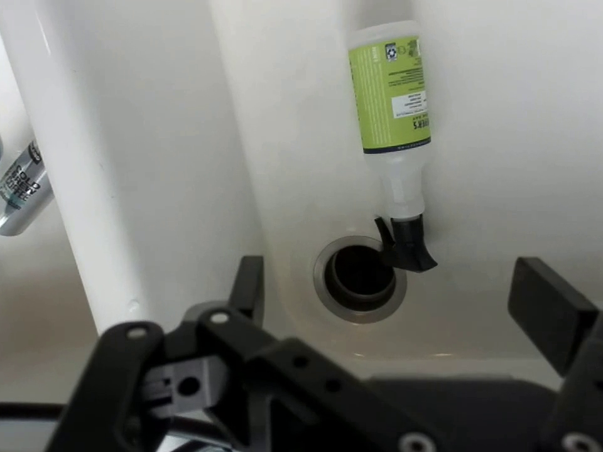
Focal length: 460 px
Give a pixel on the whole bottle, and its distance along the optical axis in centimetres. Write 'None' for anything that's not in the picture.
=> column 392, row 104, 43.2 cm
